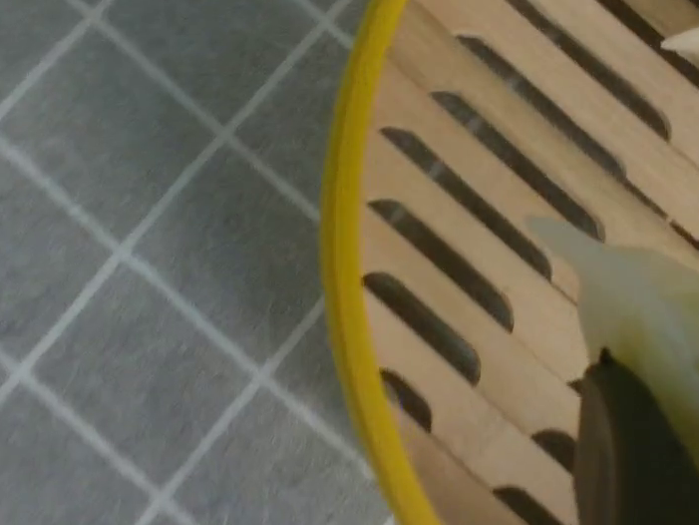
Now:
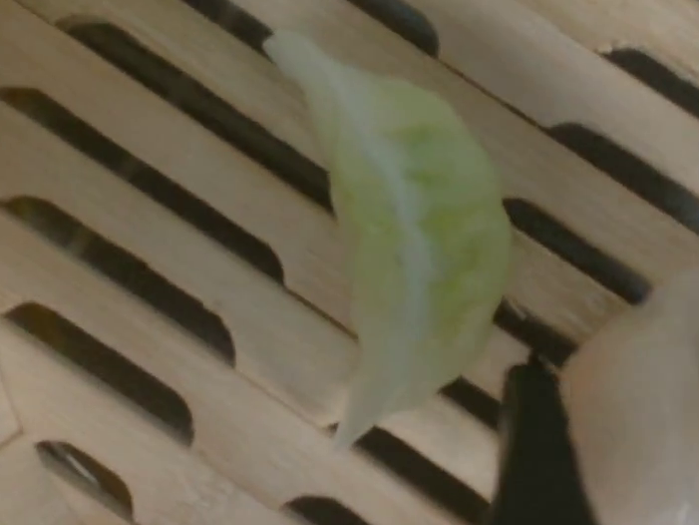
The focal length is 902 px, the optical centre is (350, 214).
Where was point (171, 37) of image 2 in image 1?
[497, 107]
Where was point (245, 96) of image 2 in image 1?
[541, 150]
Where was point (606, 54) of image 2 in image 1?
out of view
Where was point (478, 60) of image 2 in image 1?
[695, 146]
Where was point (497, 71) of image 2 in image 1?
out of view
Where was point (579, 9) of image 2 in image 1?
out of view
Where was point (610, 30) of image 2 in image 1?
out of view
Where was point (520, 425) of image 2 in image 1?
on the gripper
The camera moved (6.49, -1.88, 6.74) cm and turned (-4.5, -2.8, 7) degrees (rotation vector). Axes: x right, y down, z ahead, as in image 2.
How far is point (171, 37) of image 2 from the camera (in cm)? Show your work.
Match in image 1: (497, 107)
Lens distortion: small
Without the rotation = (497, 107) rotated by (4.5, 2.8, -7) degrees = (526, 13)
Shift in x = 526 - 171 = 355 px
Pixels from centre = 526 - 350 = 176 px
Depth = (focal length * move right - pixels from centre * move ahead) / shift = (902 * 6.49 - 176 * 6.74) / 355 = (5853.98 - 1186.24) / 355 = 4667.74 / 355 = 13.1 cm
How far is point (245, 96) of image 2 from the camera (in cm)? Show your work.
Match in image 1: (541, 150)
Lens distortion: small
Without the rotation = (541, 150) rotated by (4.5, 2.8, -7) degrees = (576, 51)
Shift in x = 576 - 245 = 331 px
Pixels from centre = 576 - 350 = 226 px
Depth = (focal length * move right - pixels from centre * move ahead) / shift = (902 * 6.49 - 226 * 6.74) / 331 = (5853.98 - 1523.24) / 331 = 4330.74 / 331 = 13.1 cm
